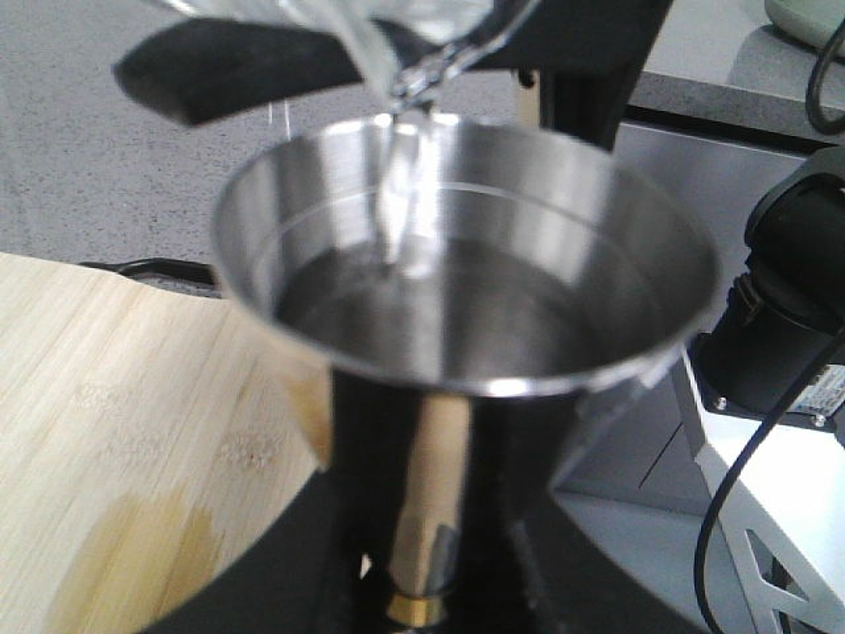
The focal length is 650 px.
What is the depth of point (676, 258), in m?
0.086
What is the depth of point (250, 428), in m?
0.251
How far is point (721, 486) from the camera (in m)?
0.408
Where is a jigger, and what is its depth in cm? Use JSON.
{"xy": [571, 267], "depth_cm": 10.4}
